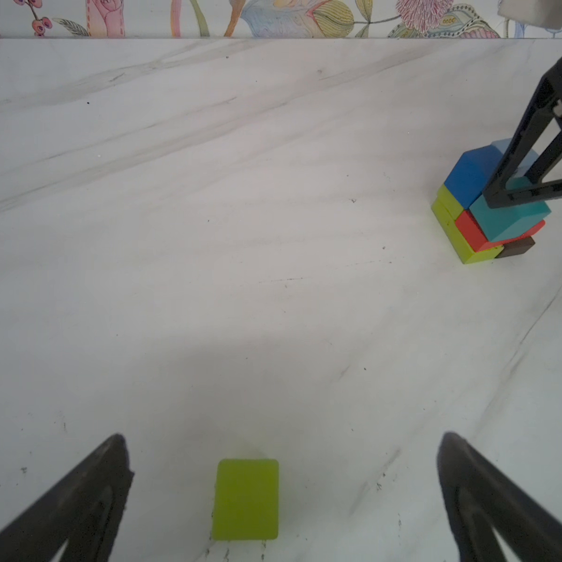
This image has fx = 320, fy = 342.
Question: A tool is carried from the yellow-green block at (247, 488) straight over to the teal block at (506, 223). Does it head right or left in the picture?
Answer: right

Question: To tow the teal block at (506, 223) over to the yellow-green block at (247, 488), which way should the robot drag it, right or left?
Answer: left

